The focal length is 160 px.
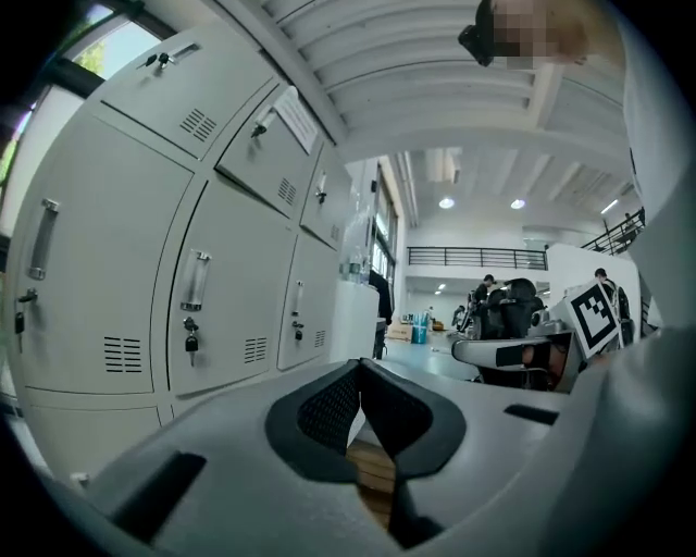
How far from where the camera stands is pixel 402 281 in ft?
17.070

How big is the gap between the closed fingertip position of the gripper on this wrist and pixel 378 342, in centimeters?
182.0

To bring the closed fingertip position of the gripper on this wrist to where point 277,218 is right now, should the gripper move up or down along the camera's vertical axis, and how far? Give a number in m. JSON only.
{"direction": "up", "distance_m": 0.222}

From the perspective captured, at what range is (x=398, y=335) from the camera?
4.142 metres

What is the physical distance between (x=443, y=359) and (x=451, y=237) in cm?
453.7

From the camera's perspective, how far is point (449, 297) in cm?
532.3

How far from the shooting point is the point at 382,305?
7.869 feet

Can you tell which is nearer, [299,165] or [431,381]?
[431,381]

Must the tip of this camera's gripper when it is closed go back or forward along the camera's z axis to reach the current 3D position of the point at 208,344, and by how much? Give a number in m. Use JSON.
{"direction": "forward", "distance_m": 0.145}

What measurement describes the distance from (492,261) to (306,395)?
697.8cm

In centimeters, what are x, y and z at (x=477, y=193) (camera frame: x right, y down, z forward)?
(398.8, -270.7, 411.2)

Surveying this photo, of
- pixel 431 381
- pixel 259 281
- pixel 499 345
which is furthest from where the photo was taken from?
pixel 259 281

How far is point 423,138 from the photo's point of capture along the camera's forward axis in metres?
1.153

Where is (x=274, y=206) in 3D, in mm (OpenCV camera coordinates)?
(-212, -198, 405)

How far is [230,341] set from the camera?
0.301 metres

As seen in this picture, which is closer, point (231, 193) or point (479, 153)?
point (231, 193)

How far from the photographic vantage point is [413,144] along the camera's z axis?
124.0 cm

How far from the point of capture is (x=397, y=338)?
162.92 inches

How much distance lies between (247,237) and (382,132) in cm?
166.7

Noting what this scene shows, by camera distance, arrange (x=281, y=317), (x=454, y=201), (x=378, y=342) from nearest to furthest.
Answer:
(x=281, y=317) < (x=378, y=342) < (x=454, y=201)

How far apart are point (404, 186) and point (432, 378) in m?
5.719

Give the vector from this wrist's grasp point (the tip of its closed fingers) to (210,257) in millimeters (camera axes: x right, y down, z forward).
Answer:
(-287, -95, 155)

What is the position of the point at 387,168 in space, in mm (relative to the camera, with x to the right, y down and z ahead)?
(960, -2968, 3884)

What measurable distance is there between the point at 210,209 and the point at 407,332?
14.873 ft

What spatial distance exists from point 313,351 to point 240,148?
66.7cm

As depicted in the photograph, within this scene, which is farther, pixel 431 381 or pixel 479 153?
pixel 479 153

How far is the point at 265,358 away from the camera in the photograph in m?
0.393
